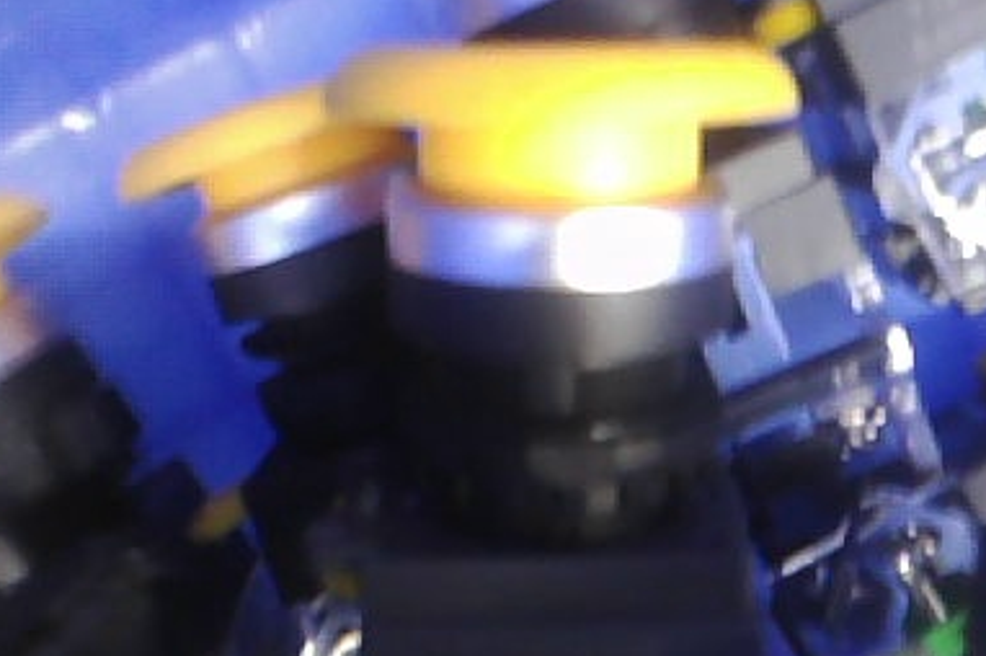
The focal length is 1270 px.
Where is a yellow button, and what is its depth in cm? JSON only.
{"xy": [525, 122], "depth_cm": 9.2}
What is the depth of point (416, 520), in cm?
10.6
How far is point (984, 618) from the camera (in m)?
0.111
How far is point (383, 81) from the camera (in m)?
0.094
